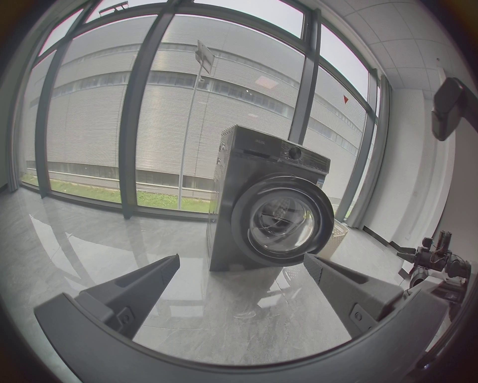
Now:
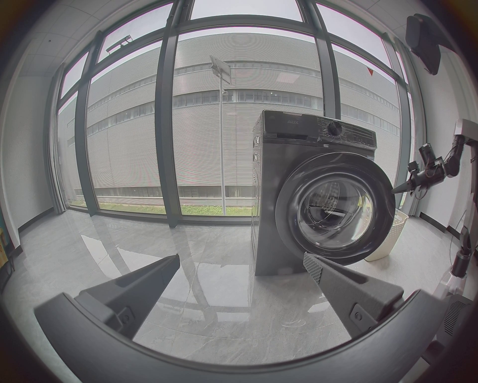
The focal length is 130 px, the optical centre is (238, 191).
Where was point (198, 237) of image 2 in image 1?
[153, 230]
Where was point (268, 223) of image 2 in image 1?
[225, 224]
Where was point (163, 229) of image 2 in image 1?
[118, 220]
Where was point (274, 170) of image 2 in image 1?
[235, 181]
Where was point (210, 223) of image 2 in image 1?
[166, 217]
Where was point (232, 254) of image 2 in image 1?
[187, 249]
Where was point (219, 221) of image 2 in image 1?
[175, 215]
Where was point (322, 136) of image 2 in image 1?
[282, 158]
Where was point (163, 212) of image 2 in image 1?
[117, 199]
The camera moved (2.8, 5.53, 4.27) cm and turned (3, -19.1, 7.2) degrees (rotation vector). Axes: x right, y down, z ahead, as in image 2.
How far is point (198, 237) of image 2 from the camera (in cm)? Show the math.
Match in image 1: (153, 230)
Lens distortion: too large to triangulate
Estimated depth ~ 104.4 cm
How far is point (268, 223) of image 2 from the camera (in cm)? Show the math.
Match in image 1: (225, 224)
Lens distortion: small
Without the rotation = (225, 224) rotated by (-3, 19.1, -7.2) degrees = (274, 231)
Disparity in y = 231 - 223 = 8 px, too small to triangulate
Estimated depth ~ 54.1 cm
